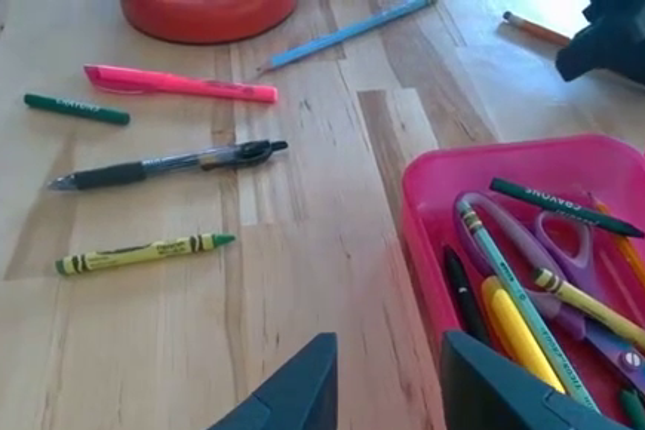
**How far must the arm move sideways so the gripper is aligned with the black pen at (245, 154)? (in inches) Answer in JSON. Use signs: + is right.**
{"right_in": -2.7}

**What is the projected distance from the fingertips to the yellow-green crayon at (76, 264) along the approach direction? (in inches) Answer in JSON.**
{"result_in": 5.4}

**Where is the yellow crayon at (547, 280) left-right relative to the gripper fingers, and how far? (in inches) Answer in JSON. Positive means right.**
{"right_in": 3.5}

**How big is the sideways gap from the hand to the yellow-green crayon at (76, 264), and which way? (in inches) Answer in JSON. Positive means right.**
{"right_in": -5.8}

**Depth to the pink highlighter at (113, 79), please. (in inches) Answer in JSON.**
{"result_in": 13.0}

